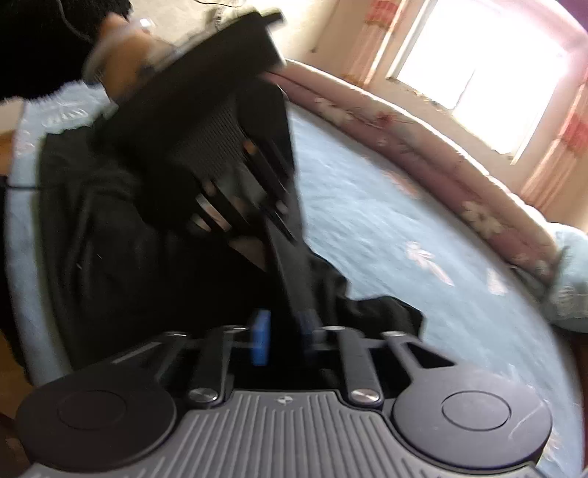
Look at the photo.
(1) For point (x=85, y=95) and point (x=167, y=317), whose distance to the camera is larger? Use a full sentence.
Solution: Checking point (x=85, y=95) against point (x=167, y=317), the farther from the camera turns out to be point (x=85, y=95).
(2) What's the length of the vector from point (x=85, y=95) to point (x=309, y=112)? Measure in mm. Use a full sentence.
Solution: The segment joining point (x=85, y=95) and point (x=309, y=112) has a length of 856 mm.
(3) What depth does the camera see point (x=406, y=236) at? Measure in mm. Use a full sentence.
Solution: Point (x=406, y=236) lies at roughly 488 mm from the camera.
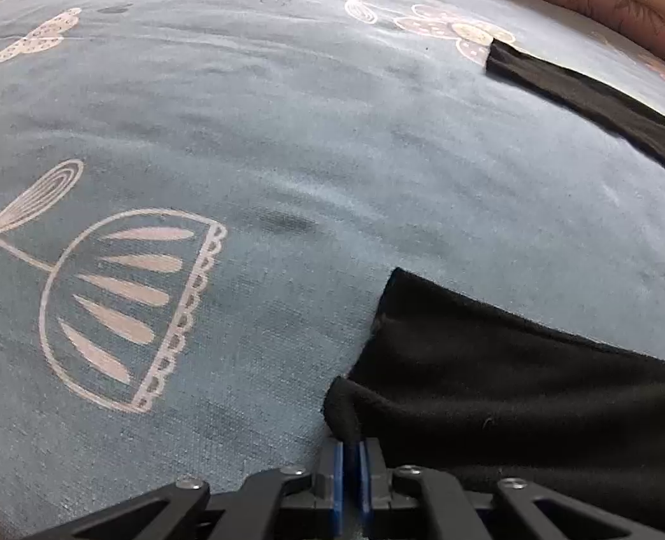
(4) For point (x=183, y=527) and point (x=267, y=474), whose distance to the camera is larger? Use a full sentence.
Solution: Checking point (x=183, y=527) against point (x=267, y=474), the farther from the camera turns out to be point (x=267, y=474).
(5) What's the length of the vector from point (x=182, y=435) to point (x=160, y=373)? Measure in mm. Use a full sentence.
Solution: The segment joining point (x=182, y=435) and point (x=160, y=373) has a length of 28 mm.
(6) What depth does the camera see point (x=160, y=373) at? Measure in mm. Use a full sentence.
Solution: Point (x=160, y=373) lies at roughly 173 mm from the camera.
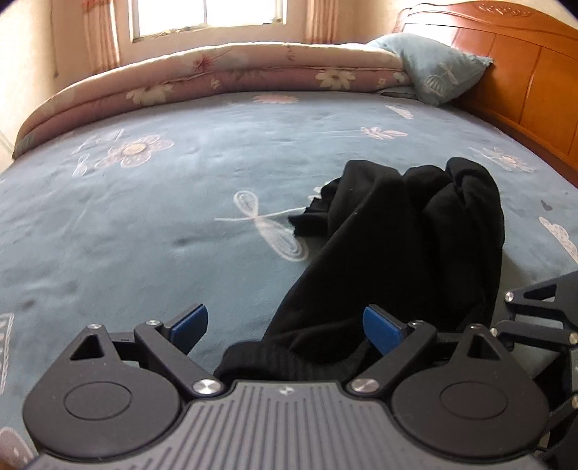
(7) For point (x=81, y=231) and point (x=102, y=270), whose distance to the camera is larger? Use a full sentence.
Solution: Checking point (x=81, y=231) against point (x=102, y=270), the farther from the camera turns out to be point (x=81, y=231).
(8) What's the length of the vector from point (x=311, y=31) to point (x=81, y=231)? Measure in mm. Use a full sentence.
Solution: The segment joining point (x=311, y=31) and point (x=81, y=231) has a length of 2478 mm.
(9) What depth does the camera see point (x=311, y=31) at? Measure in mm. Use a full sentence.
Solution: Point (x=311, y=31) lies at roughly 1836 mm from the camera.
